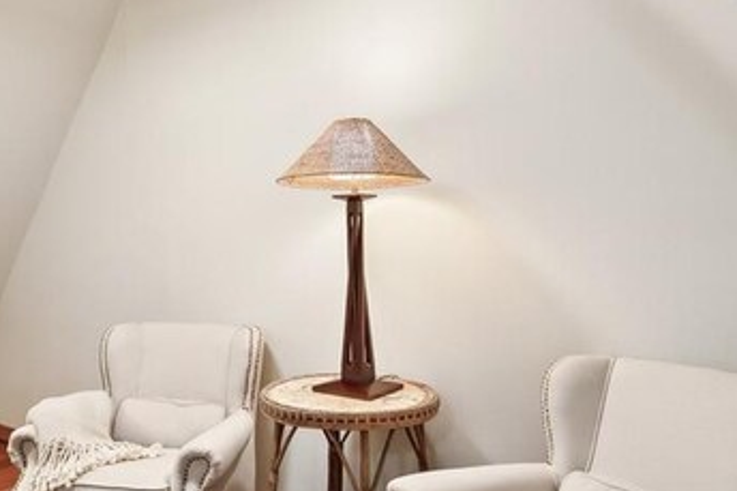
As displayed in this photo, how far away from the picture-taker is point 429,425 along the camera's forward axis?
7.94ft

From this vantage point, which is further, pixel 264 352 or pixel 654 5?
pixel 264 352

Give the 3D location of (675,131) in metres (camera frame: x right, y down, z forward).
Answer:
(0.84, -0.32, 2.03)

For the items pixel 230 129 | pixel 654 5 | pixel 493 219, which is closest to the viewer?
pixel 654 5

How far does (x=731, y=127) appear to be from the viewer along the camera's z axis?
1.96 metres

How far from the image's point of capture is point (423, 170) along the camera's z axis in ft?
8.05

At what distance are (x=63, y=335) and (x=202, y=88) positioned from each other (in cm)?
159

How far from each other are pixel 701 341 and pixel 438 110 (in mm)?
1075

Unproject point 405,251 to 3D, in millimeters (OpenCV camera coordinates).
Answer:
(123, 23, 2479)

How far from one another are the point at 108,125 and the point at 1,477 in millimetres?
1846

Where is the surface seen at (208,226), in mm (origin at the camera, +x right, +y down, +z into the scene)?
(-713, -85, 2897)

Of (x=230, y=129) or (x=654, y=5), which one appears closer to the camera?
(x=654, y=5)

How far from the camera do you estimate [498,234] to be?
91.1 inches

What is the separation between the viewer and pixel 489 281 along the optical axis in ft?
7.62

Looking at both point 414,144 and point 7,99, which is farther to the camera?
point 7,99

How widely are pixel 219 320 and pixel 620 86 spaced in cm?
178

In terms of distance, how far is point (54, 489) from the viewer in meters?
1.97

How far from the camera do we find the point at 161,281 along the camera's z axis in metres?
3.06

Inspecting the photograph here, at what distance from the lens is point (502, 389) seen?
229 centimetres

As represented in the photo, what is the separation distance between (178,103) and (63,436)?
1.54 metres

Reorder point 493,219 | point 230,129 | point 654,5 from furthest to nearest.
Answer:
point 230,129 → point 493,219 → point 654,5

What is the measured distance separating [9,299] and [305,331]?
2.12m

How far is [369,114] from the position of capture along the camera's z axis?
2.54 meters
